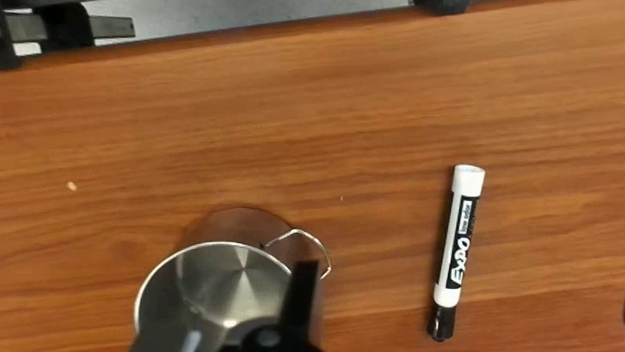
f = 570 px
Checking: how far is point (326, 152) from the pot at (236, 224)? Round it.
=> 7 cm
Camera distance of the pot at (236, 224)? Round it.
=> 34 cm
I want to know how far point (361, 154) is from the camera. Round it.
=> 36 cm
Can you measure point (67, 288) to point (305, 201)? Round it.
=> 17 cm
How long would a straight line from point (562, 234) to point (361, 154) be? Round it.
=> 14 cm
